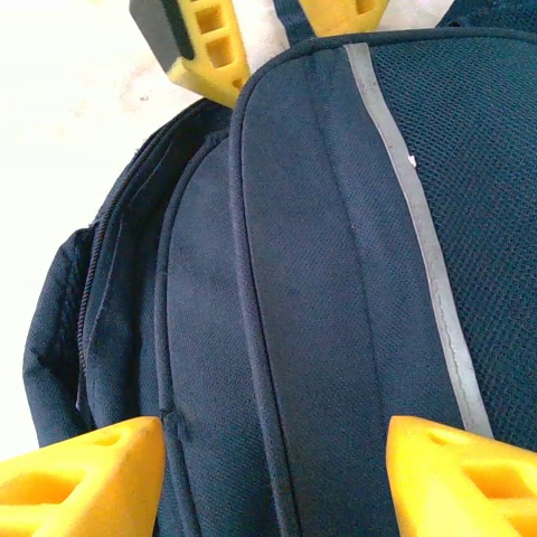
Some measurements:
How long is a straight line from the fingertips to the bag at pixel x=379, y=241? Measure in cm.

7.4 centimetres

